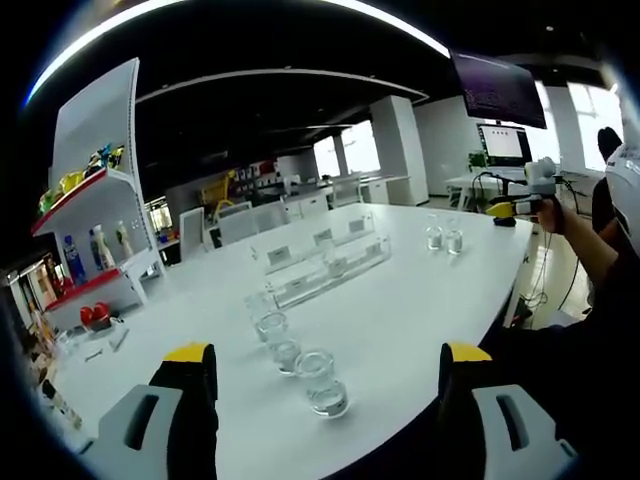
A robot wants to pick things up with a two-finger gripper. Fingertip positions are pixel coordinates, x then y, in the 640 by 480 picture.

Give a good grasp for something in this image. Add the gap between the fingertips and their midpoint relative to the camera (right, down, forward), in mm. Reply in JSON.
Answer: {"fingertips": [[293, 392], [349, 372]], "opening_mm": 59, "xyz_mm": [-5, 136, 175]}

